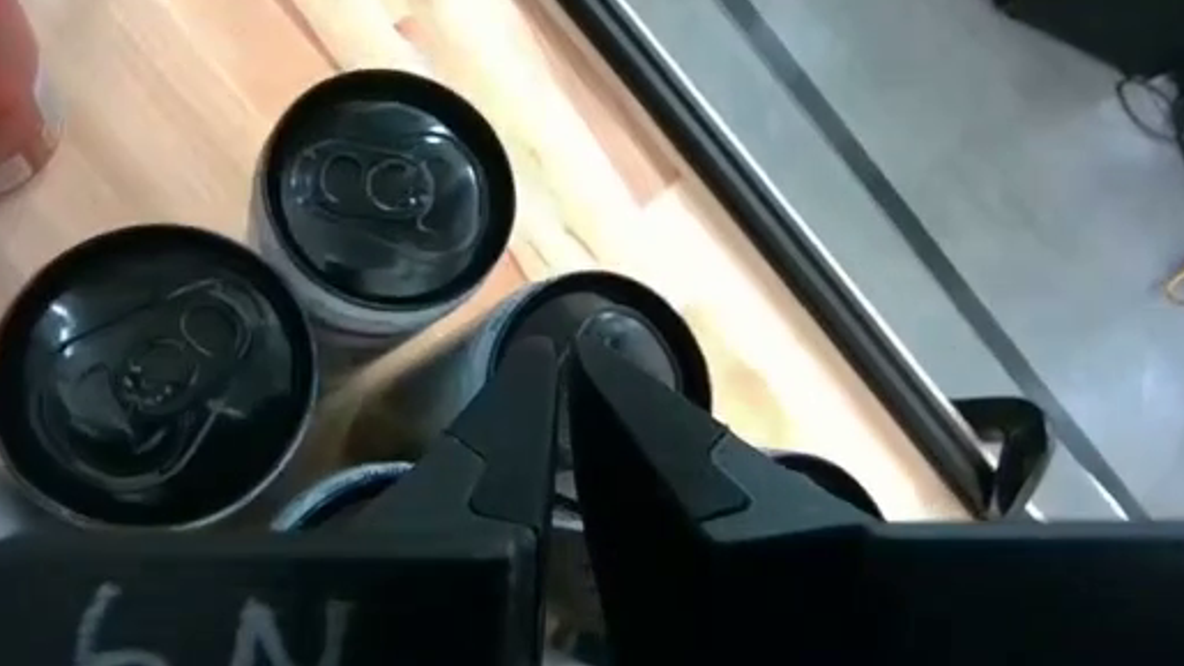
Operator: For a 0.03 metres opening, is the slim energy drink can at (383, 183) narrow enough?
1) Yes 2) No
Robot: 2
Operator: how far away is the slim energy drink can at (383, 183) from the camera in this shot
1) 0.233 metres 2) 0.497 metres 3) 0.160 metres 4) 0.340 metres
Robot: 3
